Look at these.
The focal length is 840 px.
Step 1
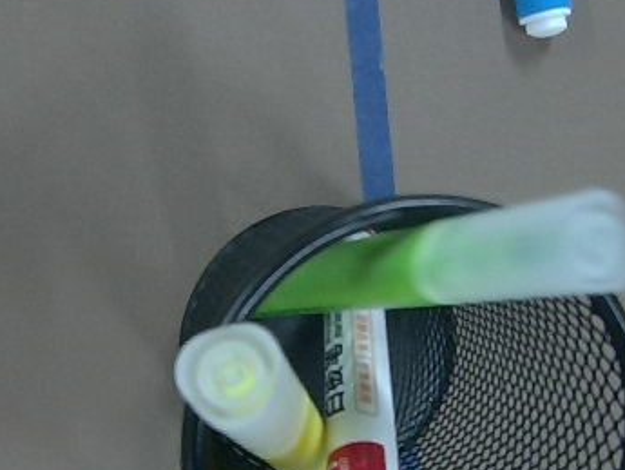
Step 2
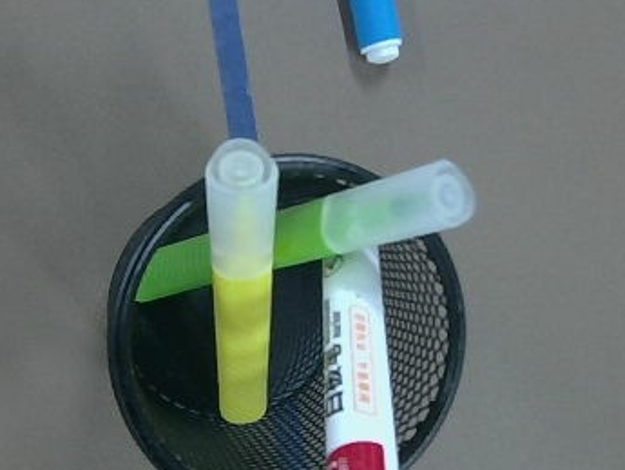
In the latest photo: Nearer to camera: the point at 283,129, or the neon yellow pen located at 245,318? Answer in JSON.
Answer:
{"estimate": "neon yellow pen located at 245,318"}
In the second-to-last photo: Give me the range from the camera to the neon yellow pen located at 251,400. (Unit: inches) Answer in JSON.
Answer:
{"estimate_in": 5.4}
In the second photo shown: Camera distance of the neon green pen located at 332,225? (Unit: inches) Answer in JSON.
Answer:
{"estimate_in": 7.8}
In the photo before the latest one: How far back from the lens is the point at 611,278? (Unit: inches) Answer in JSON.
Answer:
{"estimate_in": 4.8}
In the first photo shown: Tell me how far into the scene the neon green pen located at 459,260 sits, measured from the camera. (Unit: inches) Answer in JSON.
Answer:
{"estimate_in": 5.4}
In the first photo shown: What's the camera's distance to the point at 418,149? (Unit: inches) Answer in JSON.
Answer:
{"estimate_in": 9.8}
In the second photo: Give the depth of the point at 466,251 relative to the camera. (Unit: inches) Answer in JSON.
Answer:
{"estimate_in": 12.7}
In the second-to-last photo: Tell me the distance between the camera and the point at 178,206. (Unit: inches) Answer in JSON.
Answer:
{"estimate_in": 9.3}
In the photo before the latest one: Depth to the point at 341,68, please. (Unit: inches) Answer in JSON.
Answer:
{"estimate_in": 9.6}
